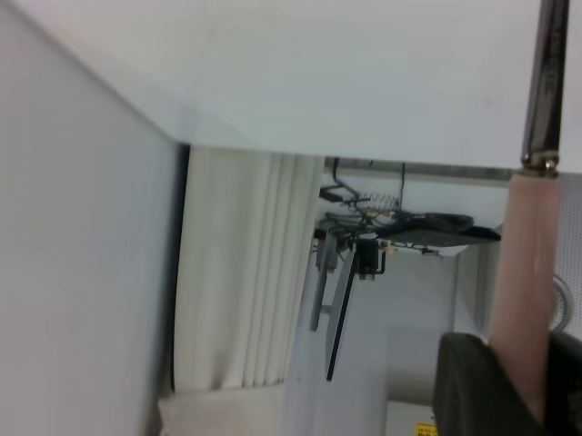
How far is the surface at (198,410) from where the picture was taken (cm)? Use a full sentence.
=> The range from the camera to the surface at (198,410) is 77.4 centimetres.
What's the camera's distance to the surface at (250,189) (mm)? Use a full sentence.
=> From the viewpoint of this photo, the surface at (250,189) is 785 millimetres away.
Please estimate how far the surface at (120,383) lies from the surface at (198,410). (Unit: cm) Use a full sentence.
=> The segment joining the surface at (120,383) and the surface at (198,410) has a length of 12.4 centimetres.
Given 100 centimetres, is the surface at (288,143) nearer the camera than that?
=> Yes
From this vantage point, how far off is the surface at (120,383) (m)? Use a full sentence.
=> The camera is separated from the surface at (120,383) by 0.709 metres.
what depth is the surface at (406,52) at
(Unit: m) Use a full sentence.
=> Measured from the camera, the surface at (406,52) is 0.414 metres away.
